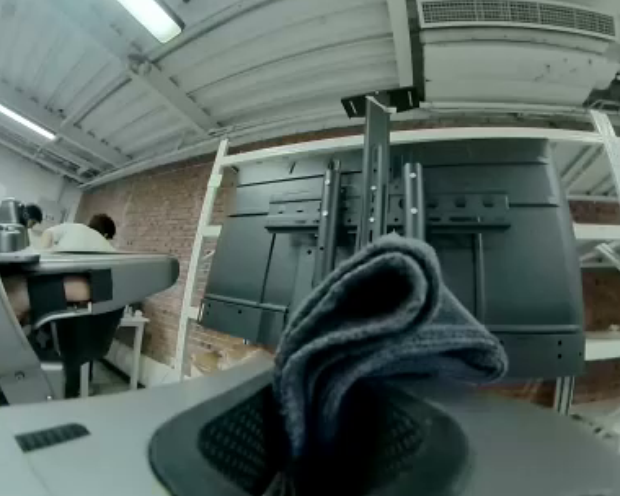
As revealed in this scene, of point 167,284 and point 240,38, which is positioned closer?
point 167,284

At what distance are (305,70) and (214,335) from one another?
229.3cm

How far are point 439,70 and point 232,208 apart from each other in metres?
1.518

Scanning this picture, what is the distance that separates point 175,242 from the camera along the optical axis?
242.1 centimetres

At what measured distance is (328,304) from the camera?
0.077 metres

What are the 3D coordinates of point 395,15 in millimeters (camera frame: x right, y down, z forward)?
(494, -1349, 1062)

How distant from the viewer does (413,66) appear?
54.98 inches

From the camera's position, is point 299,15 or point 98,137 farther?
point 98,137

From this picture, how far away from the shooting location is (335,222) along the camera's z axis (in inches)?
24.37

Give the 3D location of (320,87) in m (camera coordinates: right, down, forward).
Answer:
(0.089, -1.395, 1.915)

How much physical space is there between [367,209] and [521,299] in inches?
17.46

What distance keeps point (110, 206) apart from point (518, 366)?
16.093 feet

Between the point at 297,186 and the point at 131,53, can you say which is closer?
the point at 297,186

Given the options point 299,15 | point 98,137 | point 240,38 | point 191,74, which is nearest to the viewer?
point 299,15

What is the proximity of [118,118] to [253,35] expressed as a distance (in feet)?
7.636

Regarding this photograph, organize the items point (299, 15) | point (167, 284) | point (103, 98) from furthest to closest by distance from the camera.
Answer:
point (103, 98) → point (299, 15) → point (167, 284)

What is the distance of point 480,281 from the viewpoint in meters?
0.533

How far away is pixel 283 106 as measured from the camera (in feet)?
7.284

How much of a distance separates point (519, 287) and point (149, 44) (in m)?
2.859

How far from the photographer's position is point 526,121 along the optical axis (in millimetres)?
1329

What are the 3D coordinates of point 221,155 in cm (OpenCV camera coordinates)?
(-53.3, -54.9, 138.0)

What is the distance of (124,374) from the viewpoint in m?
2.251

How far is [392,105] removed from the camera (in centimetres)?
67.8
